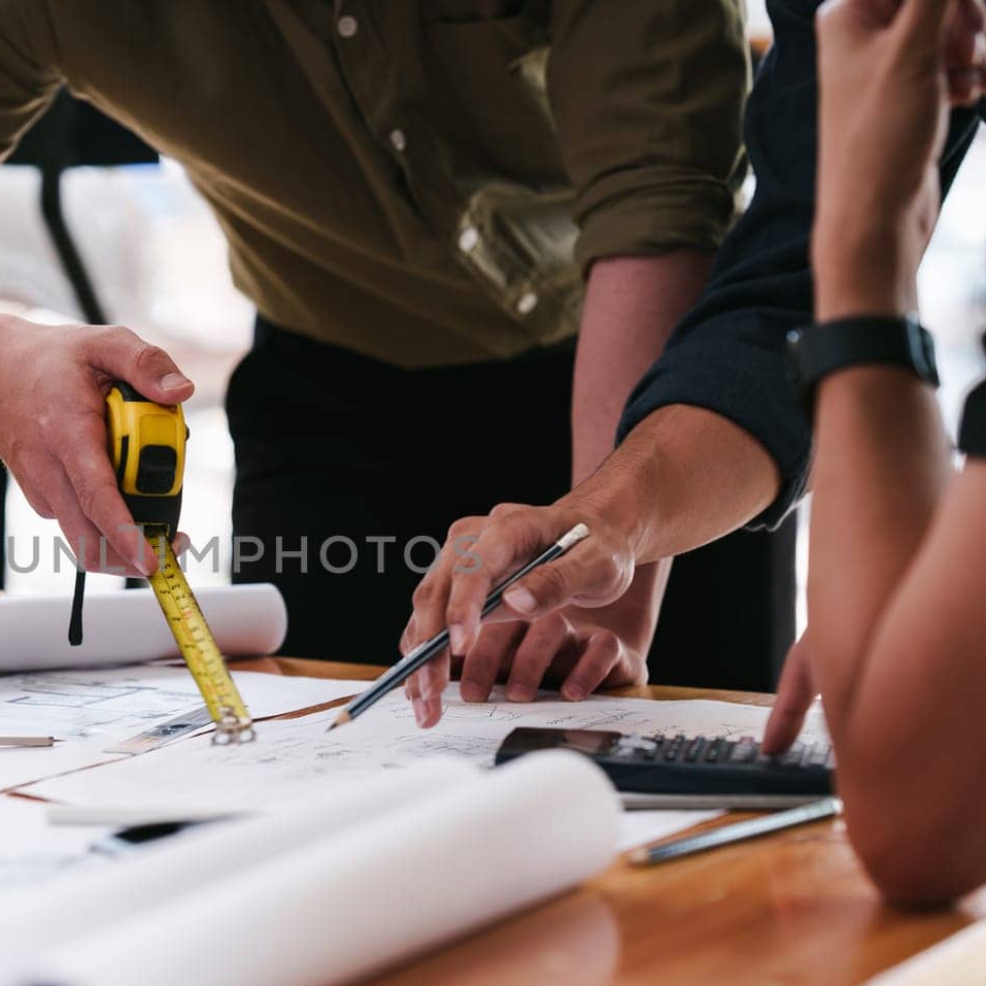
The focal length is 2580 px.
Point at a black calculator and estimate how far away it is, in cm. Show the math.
Pixel: (685, 760)
Opposite edges: (504, 744), (830, 777)
Span in the image = sqrt((830 - 504)^2 + (777 - 744)^2) = 328 px
Real span ≈ 15.5 cm
Depth = focal length * real span / span in the image = 2580 * 15.5 / 328 = 121.9 cm
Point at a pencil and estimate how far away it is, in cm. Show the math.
Pixel: (441, 638)
Opposite edges: (329, 727), (586, 527)
Span in the image = sqrt((586 - 329)^2 + (727 - 527)^2) = 326 px
Real span ≈ 17.0 cm
Depth = focal length * real span / span in the image = 2580 * 17.0 / 326 = 134.5 cm
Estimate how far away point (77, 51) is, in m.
1.744
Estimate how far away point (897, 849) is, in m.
1.054
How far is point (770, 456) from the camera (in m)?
1.469
